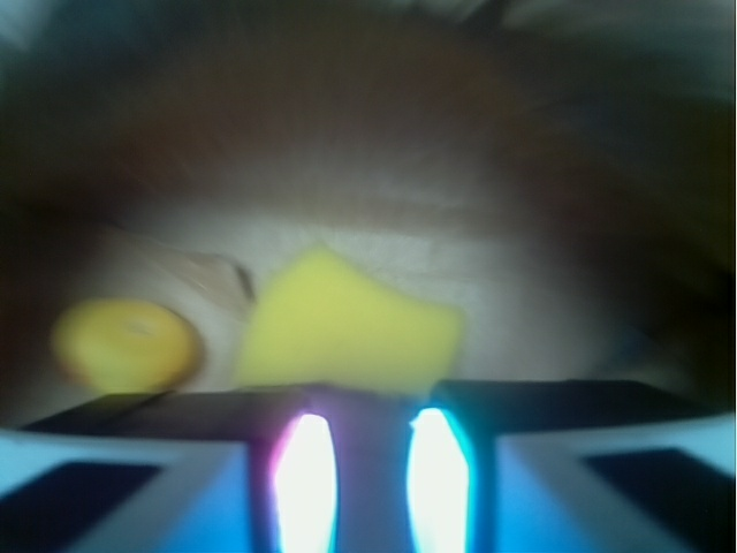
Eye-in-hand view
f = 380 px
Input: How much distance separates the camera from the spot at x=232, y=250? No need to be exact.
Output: Roughly 13 centimetres.
